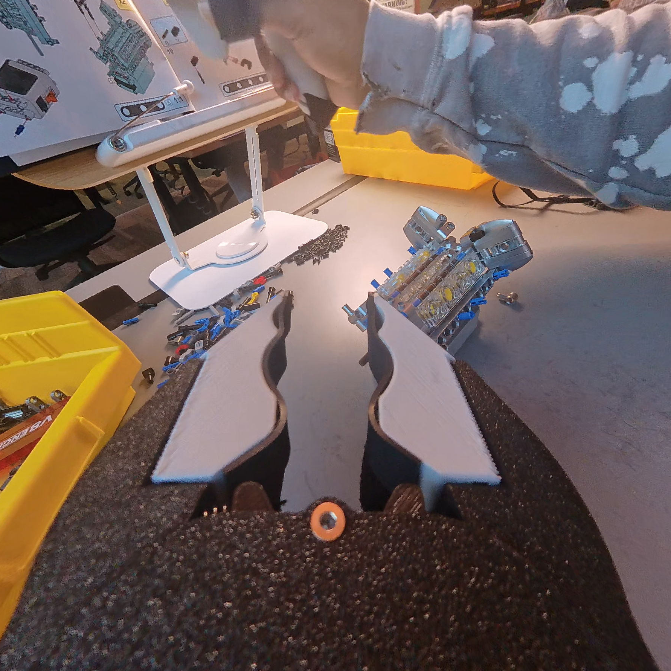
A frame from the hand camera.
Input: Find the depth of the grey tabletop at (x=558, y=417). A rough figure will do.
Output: ~19 cm
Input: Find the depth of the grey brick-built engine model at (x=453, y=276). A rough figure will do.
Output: ~20 cm
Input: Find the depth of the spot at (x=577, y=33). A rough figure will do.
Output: ~21 cm
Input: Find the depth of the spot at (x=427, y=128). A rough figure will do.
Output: ~27 cm
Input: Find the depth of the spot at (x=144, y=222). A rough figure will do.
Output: ~290 cm
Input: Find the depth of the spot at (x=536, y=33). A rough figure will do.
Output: ~22 cm
